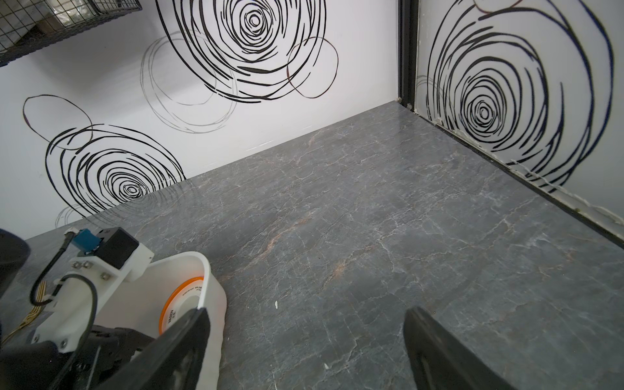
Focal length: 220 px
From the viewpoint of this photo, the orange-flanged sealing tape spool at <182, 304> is 11 inches away.
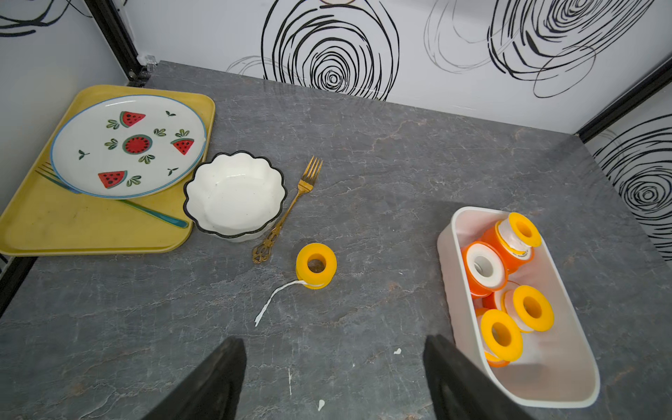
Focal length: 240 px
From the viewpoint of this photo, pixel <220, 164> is 15 inches away.
